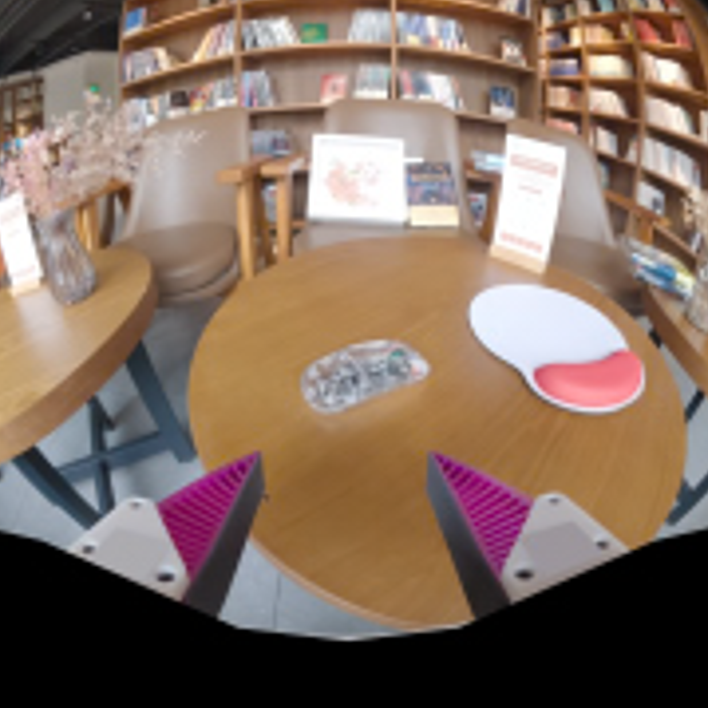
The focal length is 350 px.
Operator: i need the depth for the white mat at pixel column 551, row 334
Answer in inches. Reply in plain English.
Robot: The range from the camera to the white mat at pixel column 551, row 334 is 15.0 inches.
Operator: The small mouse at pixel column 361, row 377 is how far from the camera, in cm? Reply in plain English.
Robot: The small mouse at pixel column 361, row 377 has a depth from the camera of 29.6 centimeters.
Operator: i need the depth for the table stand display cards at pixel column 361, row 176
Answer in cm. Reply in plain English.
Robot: The depth of the table stand display cards at pixel column 361, row 176 is 96.3 centimeters.
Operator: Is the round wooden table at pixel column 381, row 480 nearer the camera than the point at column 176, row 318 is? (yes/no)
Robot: Yes
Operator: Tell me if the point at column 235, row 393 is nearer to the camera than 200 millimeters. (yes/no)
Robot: No
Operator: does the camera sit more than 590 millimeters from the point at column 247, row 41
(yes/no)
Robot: Yes
